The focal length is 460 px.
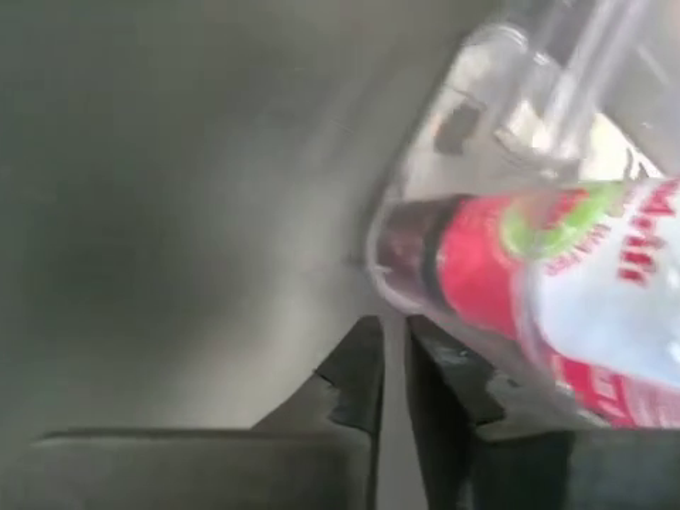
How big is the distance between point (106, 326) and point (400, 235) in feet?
0.377

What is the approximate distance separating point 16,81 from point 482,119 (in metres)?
0.181

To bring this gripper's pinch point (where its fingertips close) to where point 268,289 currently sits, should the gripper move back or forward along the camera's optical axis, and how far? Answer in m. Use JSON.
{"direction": "forward", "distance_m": 0.070}

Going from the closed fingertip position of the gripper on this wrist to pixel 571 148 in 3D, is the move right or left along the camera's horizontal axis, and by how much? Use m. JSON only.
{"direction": "right", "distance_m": 0.108}

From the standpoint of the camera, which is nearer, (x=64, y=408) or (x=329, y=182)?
(x=64, y=408)

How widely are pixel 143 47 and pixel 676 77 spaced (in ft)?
0.933

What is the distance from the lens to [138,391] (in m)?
0.163

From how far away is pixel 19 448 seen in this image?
5.91 inches

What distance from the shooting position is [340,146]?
188mm

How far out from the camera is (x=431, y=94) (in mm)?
202

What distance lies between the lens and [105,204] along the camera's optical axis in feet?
0.512

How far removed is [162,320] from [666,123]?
28.8cm

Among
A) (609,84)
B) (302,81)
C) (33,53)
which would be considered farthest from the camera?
(609,84)

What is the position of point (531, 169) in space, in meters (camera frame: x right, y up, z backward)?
(0.094, 0.042, -0.227)

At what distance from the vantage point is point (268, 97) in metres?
0.175

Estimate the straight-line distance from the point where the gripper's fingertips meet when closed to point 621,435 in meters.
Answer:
0.073

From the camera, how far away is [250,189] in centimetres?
17.4

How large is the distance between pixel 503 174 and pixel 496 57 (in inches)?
2.14

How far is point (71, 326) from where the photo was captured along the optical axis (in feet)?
0.506

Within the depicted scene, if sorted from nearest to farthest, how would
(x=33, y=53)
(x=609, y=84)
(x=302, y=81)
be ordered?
1. (x=33, y=53)
2. (x=302, y=81)
3. (x=609, y=84)

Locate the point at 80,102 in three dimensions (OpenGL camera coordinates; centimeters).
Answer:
(-8.5, 5.0, -15.2)

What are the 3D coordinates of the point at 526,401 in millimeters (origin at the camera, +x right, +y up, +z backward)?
(27, -21, -66)

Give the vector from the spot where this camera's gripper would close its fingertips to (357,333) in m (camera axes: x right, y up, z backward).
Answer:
(-0.008, 0.003, 0.016)

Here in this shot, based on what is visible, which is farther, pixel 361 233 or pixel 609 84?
pixel 609 84

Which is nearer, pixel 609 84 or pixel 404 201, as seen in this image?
pixel 404 201

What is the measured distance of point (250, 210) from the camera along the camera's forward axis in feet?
0.574

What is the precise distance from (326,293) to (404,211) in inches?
1.91
